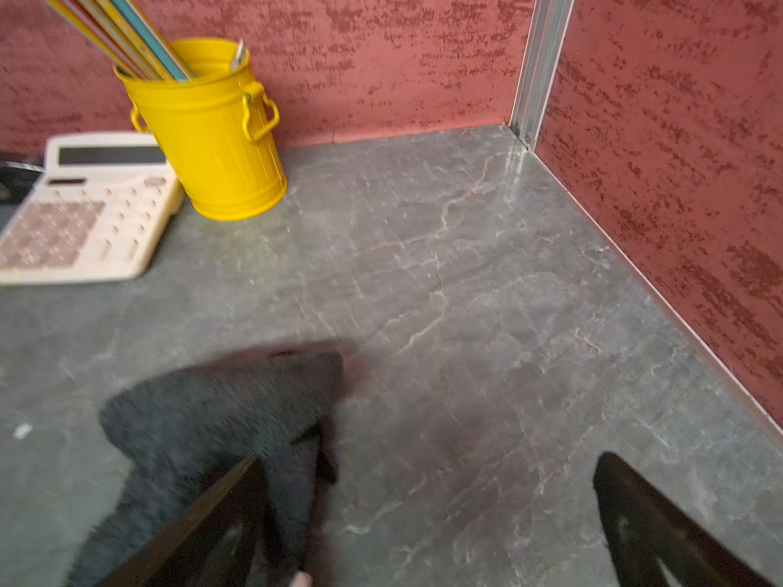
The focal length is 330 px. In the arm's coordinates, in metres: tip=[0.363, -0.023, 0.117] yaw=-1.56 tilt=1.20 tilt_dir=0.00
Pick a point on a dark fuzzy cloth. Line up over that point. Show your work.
Dark fuzzy cloth: at (203, 416)
Spot straight below the gripper: (428, 538)
Offset right in the image ≈ -0.101 m
Offset up in the image ≈ 0.032 m
Image right, in the arm's axes = (cos(yaw), sin(yaw)) = (cos(-1.56), sin(-1.56)) = (0.011, -1.000)
Image up, in the arm's axes = (-sin(yaw), cos(yaw)) = (1.000, 0.011)
Move = offset right * image right + offset up * image up = -0.101 * (0.011, -1.000) + 0.032 * (1.000, 0.011) = (0.031, 0.101) m
Target = tip + move = (0.363, -0.023) + (0.031, 0.101) = (0.394, 0.078) m
Length of the move = sqrt(0.031^2 + 0.101^2) = 0.106 m
Lined up before moving (within 0.02 m)? 0.106 >= 0.02, so no
